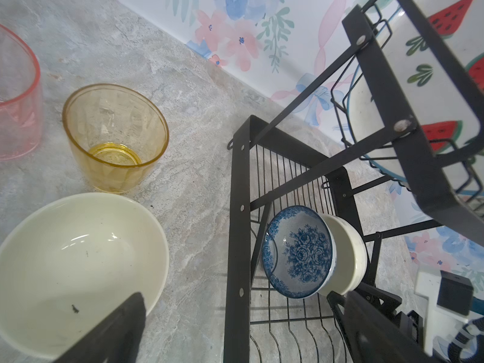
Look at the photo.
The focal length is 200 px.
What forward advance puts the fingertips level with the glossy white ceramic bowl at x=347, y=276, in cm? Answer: I'd say 13 centimeters.
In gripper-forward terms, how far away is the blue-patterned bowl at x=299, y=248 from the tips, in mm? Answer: 187 millimeters or so.
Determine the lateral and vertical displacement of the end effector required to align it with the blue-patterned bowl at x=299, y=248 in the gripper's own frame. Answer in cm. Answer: To line the gripper up with the blue-patterned bowl at x=299, y=248 in its own frame, it should move 9 centimeters right and 14 centimeters down.
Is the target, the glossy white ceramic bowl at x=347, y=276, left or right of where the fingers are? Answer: Hmm, right.
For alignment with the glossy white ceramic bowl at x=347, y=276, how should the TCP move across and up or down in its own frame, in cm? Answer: It's 14 centimeters right and 14 centimeters down in the gripper's frame.
